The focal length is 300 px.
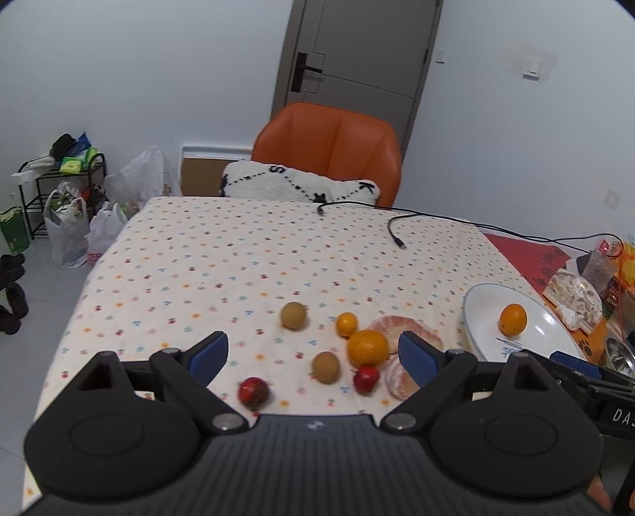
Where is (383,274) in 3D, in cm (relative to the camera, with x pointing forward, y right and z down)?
(40.3, 9.4, 1.2)

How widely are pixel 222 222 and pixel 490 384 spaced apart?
42.3cm

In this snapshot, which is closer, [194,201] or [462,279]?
[462,279]

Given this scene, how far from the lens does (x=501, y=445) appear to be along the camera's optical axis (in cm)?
4.4

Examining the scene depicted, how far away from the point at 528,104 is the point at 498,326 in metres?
1.08

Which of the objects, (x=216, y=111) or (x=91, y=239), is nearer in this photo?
(x=91, y=239)

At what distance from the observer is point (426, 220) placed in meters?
0.61

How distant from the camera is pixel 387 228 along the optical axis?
53.3 centimetres

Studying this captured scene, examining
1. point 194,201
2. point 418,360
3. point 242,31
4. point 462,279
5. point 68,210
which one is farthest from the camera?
point 242,31

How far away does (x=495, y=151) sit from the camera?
1056 mm

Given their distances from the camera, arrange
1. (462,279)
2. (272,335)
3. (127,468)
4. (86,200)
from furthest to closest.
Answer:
(86,200) → (462,279) → (272,335) → (127,468)

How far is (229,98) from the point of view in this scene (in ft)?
4.55

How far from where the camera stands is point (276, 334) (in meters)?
0.28

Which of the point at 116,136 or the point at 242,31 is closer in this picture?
the point at 242,31

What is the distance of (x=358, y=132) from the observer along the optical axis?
88.6 centimetres

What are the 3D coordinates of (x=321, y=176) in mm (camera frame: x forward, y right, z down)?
(882, 18, -273)

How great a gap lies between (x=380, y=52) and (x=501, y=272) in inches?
60.22

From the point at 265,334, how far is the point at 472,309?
0.25m

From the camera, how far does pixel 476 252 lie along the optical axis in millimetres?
535

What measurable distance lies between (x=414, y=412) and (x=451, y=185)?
60.39 inches

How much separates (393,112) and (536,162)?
3.291ft

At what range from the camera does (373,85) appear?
1487 mm

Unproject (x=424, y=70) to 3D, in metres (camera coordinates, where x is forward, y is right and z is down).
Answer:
(1.452, 0.674, -1.215)
